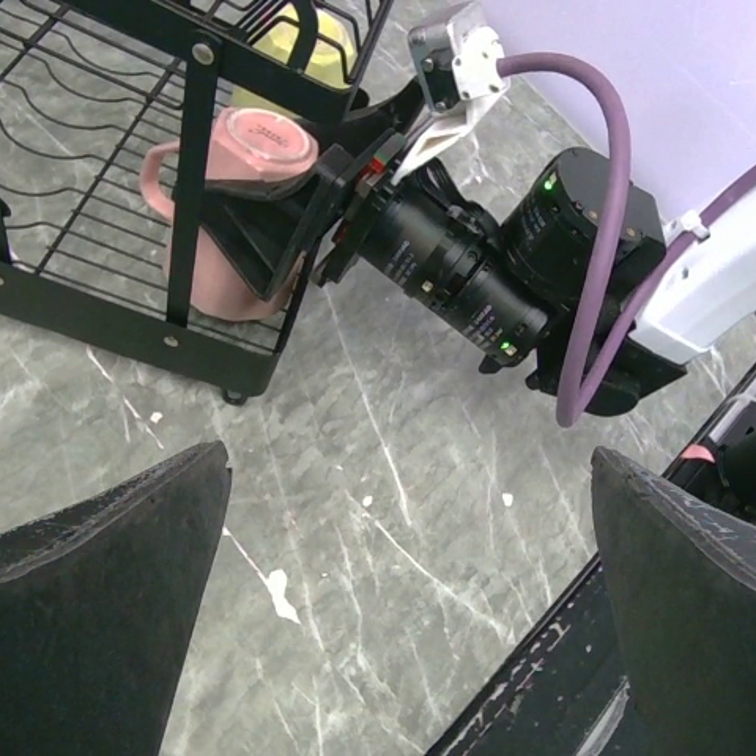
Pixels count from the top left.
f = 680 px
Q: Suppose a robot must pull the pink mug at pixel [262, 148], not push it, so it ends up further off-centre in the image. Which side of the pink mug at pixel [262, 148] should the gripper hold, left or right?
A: left
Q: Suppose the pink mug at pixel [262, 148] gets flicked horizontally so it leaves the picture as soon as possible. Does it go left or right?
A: left
